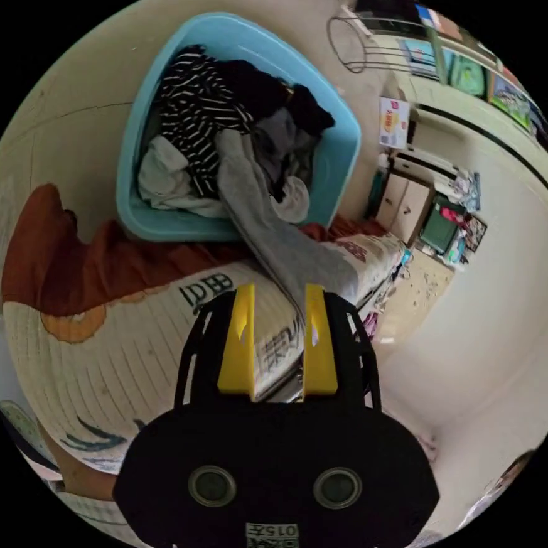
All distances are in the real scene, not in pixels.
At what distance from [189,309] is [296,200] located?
475 millimetres

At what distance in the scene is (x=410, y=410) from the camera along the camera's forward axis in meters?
1.764

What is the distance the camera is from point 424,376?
166.5 cm

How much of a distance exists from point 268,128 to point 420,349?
276.5cm

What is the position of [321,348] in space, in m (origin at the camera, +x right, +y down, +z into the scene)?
(0.022, 0.034, 0.074)

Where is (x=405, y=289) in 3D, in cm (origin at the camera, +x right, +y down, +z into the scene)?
(152.5, 16.8, 169.8)

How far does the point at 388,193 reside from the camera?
124.0cm

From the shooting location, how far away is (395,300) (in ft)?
5.887

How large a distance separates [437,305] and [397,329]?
621 mm

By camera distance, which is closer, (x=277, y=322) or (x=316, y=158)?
(x=277, y=322)

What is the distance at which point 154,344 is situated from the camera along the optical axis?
0.146 m

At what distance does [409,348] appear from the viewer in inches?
72.43

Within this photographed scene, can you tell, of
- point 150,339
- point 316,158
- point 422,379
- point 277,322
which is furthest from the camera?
point 422,379

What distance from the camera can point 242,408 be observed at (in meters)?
0.047

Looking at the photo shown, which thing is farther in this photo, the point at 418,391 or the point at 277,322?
the point at 418,391

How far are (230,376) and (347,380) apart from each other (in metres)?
0.048

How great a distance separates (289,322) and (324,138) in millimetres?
577

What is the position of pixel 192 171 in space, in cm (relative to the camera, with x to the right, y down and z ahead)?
(-14.6, -18.3, 26.6)

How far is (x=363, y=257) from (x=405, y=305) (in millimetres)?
1824

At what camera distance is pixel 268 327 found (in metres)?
0.225

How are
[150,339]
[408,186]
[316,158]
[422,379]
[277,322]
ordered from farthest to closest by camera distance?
1. [422,379]
2. [408,186]
3. [316,158]
4. [277,322]
5. [150,339]

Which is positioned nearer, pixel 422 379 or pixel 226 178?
pixel 226 178

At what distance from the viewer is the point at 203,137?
0.812 feet
